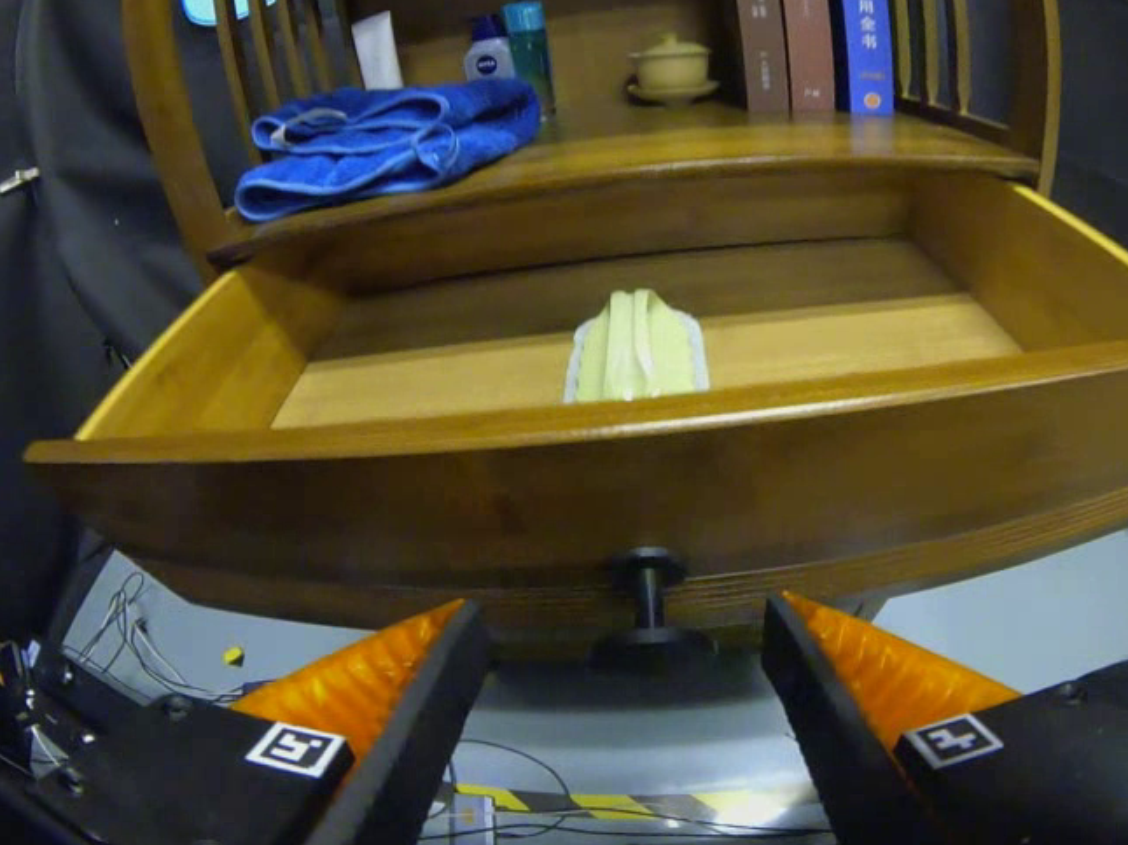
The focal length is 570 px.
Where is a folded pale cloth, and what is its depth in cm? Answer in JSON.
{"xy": [637, 347], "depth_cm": 27.8}
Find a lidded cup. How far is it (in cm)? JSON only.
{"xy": [670, 67], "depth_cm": 44.3}
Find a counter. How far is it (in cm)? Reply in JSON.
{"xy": [717, 147], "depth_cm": 30.5}
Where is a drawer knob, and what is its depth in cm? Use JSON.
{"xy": [649, 600], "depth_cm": 13.9}
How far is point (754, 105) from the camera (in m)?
0.410
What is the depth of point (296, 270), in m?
0.363
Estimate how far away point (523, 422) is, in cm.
12.3
